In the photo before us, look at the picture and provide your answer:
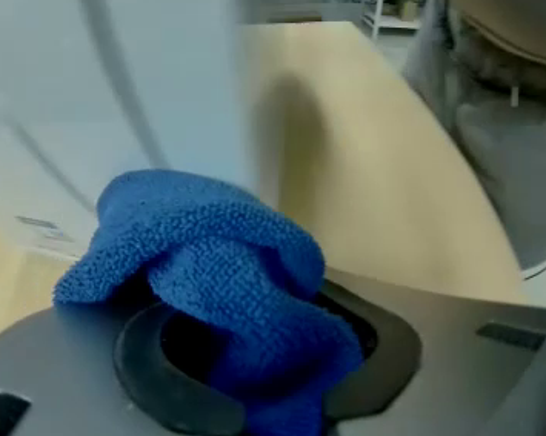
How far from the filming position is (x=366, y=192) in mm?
266

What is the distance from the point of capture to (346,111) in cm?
33.6

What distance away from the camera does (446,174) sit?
10.47 inches

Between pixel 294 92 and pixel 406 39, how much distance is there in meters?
2.83

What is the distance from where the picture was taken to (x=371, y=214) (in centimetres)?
25.3

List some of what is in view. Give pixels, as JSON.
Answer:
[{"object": "blue cloth", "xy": [205, 249]}]

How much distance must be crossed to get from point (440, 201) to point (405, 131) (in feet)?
0.41

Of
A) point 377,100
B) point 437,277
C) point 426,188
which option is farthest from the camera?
point 377,100

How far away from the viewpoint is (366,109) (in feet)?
1.10

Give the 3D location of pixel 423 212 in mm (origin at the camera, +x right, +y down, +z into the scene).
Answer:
(172, 2, 248)

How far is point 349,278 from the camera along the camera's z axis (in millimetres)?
223

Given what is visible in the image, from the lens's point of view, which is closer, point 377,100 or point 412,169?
point 412,169

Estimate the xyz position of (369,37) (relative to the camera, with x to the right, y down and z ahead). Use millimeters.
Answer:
(1183, -2014, 2047)

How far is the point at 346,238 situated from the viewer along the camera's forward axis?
243mm

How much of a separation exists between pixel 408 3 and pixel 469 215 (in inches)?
117.34

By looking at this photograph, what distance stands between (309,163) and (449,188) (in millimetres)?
183

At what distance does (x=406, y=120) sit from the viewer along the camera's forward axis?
0.32 m
